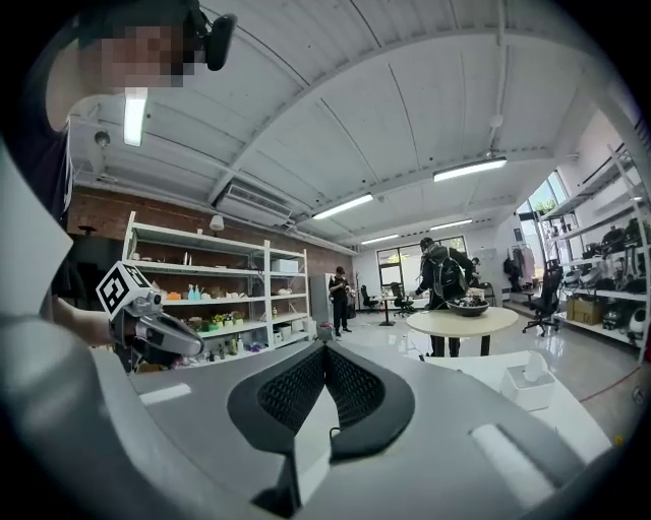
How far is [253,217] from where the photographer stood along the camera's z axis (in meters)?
2.765

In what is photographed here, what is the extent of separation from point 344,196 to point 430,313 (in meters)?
2.458

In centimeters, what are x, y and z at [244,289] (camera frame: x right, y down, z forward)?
(-155.1, 48.6, 271.7)

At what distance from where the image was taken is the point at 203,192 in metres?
2.151

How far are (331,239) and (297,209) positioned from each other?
6.768 feet

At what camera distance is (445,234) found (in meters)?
4.652

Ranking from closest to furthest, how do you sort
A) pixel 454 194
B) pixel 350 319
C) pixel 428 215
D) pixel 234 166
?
pixel 234 166, pixel 454 194, pixel 428 215, pixel 350 319

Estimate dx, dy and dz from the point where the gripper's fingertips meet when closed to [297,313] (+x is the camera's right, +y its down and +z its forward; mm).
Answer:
(-631, 1041, 3221)

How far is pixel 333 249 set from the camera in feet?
17.972

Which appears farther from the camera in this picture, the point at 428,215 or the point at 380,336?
the point at 428,215

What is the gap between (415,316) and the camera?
1.403 meters

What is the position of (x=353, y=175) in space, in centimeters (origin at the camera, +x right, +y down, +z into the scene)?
(43.9, -143.7, 224.7)

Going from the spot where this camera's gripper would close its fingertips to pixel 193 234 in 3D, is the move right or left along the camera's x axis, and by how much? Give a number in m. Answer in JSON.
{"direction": "left", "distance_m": 1.692}

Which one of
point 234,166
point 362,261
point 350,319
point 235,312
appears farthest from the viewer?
point 362,261

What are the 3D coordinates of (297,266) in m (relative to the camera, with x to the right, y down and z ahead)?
(-0.583, 0.043, 3.107)

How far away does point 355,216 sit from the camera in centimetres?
374.9

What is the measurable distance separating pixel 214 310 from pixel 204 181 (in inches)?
83.01

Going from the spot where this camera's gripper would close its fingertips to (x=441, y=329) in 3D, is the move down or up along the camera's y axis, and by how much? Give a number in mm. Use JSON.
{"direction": "down", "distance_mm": 406}

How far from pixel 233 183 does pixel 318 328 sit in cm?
285.0

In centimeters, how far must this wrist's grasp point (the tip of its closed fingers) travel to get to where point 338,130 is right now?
210.5

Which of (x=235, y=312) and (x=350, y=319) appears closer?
(x=235, y=312)

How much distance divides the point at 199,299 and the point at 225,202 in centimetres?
153.2

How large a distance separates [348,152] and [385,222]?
2.726 m

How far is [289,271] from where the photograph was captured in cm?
291.7

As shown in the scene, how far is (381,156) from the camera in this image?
1849 mm

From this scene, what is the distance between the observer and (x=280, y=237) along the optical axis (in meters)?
3.635

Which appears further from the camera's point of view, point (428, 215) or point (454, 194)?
point (428, 215)
